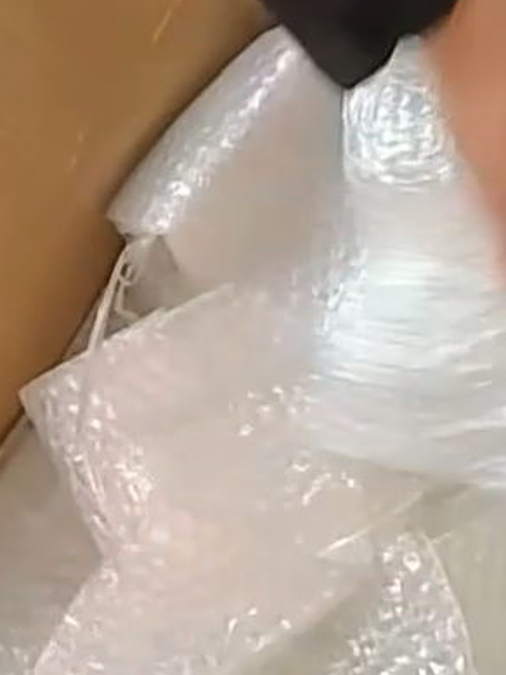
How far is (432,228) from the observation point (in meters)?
0.445

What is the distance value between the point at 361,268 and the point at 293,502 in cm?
11.3

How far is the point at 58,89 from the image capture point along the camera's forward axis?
17.51 inches

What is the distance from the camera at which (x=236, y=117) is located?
0.459 meters

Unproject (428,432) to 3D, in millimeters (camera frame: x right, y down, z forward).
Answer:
(72, 38, 420)

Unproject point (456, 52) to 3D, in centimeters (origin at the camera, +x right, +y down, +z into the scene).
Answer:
(6.8, -9.5, 33.8)

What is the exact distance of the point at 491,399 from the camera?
0.413 metres

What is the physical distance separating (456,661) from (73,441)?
197mm

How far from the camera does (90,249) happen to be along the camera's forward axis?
0.495 m

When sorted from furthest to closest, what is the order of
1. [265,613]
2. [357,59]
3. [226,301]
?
1. [226,301]
2. [265,613]
3. [357,59]

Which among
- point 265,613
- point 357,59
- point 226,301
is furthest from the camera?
point 226,301

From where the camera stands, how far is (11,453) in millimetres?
531

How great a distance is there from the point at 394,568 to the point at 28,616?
17.4 cm

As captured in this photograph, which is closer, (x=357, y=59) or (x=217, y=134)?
(x=357, y=59)

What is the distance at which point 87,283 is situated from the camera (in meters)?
0.504

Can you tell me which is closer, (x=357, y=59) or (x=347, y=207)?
(x=357, y=59)

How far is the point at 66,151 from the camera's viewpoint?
45.7 centimetres

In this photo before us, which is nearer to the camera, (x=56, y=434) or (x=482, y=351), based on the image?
(x=482, y=351)

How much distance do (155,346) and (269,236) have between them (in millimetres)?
77

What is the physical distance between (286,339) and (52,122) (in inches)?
5.58

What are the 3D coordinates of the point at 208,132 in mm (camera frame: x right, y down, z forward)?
(-20, -93, 462)

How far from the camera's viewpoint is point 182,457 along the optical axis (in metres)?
0.451

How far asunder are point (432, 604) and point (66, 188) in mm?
251
